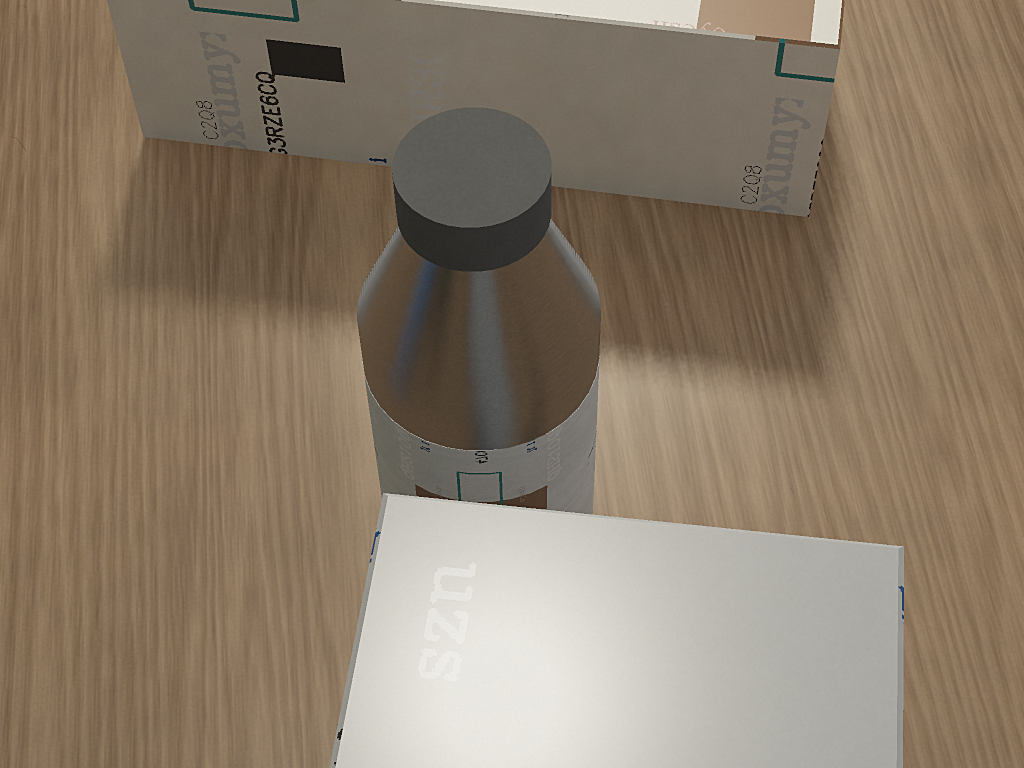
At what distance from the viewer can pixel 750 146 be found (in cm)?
50.1

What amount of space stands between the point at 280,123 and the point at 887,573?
349 millimetres

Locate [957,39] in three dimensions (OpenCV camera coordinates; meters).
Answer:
(0.138, -0.107, 0.562)

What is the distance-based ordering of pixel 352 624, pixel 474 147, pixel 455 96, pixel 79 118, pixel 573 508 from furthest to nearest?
pixel 79 118
pixel 455 96
pixel 352 624
pixel 573 508
pixel 474 147

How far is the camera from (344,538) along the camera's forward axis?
46.4 centimetres

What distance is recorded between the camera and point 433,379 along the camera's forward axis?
0.360 meters

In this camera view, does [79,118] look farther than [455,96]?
Yes

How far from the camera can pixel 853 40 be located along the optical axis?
562mm

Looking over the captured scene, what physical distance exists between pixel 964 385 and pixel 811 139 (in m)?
0.078

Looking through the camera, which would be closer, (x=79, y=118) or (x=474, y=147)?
(x=474, y=147)

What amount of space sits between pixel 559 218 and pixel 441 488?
0.154 metres

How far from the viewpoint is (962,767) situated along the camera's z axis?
0.426 metres

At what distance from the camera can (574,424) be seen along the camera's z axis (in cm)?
38.3

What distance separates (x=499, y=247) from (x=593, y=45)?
0.518ft

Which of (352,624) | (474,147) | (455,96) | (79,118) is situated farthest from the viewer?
(79,118)

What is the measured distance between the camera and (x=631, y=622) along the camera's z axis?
0.208m

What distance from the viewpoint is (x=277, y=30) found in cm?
49.6

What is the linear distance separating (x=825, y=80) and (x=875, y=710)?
11.84 inches

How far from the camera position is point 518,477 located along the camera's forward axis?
38.5 centimetres

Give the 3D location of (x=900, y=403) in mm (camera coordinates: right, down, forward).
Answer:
(104, 5, 485)

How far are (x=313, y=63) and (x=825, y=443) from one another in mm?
175

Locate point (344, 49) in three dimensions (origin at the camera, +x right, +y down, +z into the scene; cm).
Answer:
(-4.6, -9.2, 49.7)

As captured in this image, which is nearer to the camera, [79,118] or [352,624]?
[352,624]
